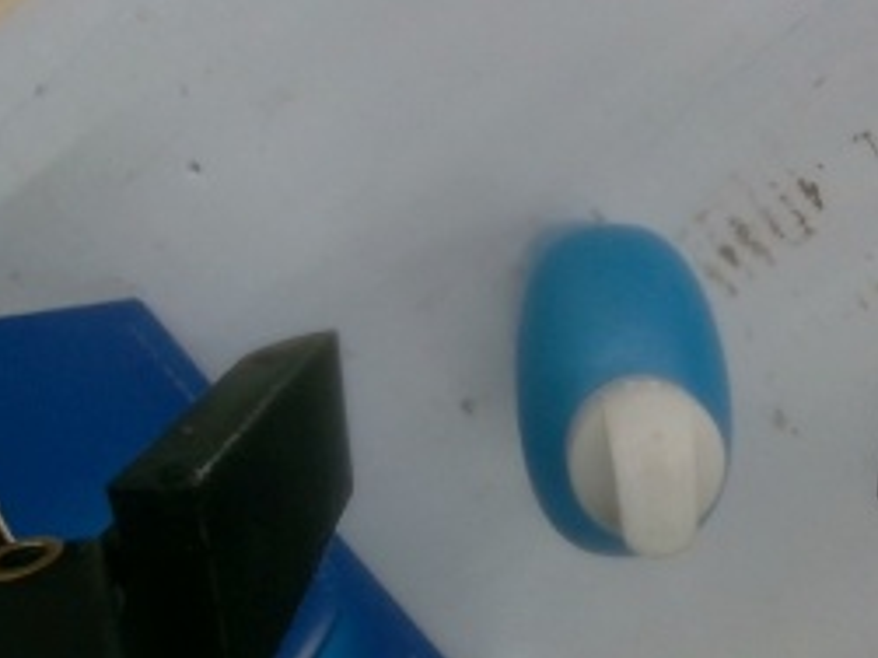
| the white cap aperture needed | 33mm |
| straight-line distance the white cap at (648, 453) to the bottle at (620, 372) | 24mm |
